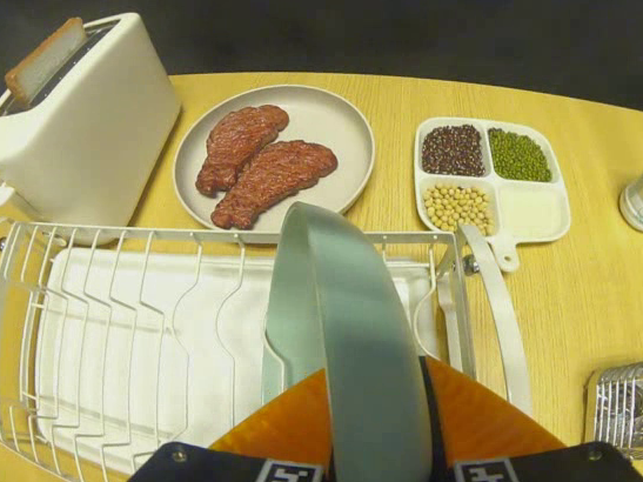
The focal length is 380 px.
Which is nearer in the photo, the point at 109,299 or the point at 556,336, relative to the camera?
the point at 556,336

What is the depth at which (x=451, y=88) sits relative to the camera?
17.24 inches

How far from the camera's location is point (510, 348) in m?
0.157

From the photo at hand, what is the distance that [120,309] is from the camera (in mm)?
309

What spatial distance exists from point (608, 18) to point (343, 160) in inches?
19.05

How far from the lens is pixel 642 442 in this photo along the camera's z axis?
0.178 meters

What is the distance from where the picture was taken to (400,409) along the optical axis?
3.37 inches

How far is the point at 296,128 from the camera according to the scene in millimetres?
402

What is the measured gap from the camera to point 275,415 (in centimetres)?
10.1

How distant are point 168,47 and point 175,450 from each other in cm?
62.7

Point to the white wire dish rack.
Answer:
(100, 339)

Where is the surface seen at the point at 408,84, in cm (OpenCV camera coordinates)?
(10.5, -23.0, 44.5)

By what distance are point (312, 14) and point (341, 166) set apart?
0.287 meters

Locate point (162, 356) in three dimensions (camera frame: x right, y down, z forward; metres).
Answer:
(-0.135, 0.110, 0.288)

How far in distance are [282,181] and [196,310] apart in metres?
0.152

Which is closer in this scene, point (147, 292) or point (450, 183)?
point (147, 292)

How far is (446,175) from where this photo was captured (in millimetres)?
344

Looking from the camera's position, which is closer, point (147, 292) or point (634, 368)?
point (634, 368)
